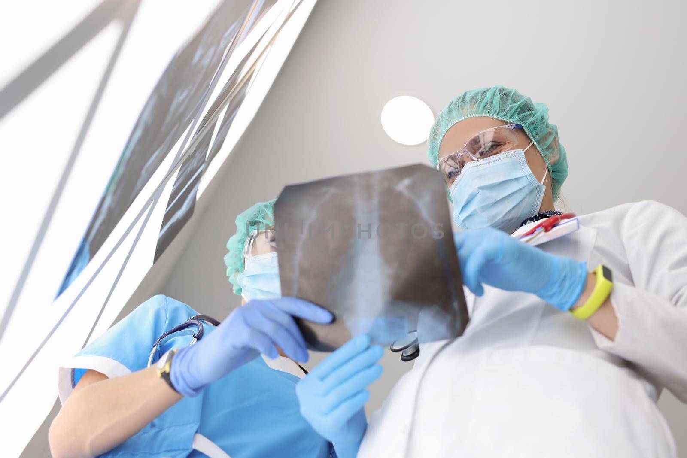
Question: the x-ray film of lungs near x=372, y=256, width
Give it in cm. Just the number.
Answer: 30.3

Question: How broad is the green surgical cap near x=507, y=113, in cm? Just the number.
Answer: 26.0

Question: Teleop here, how wide is the blue surgical face mask near x=497, y=192 so I can set the jaws, in cm? Just the number.
Answer: 18.2

Question: What is the true length of the blue latex glove near x=245, y=341, not its size in pixels, in cm? Just the number.
Answer: 23.8

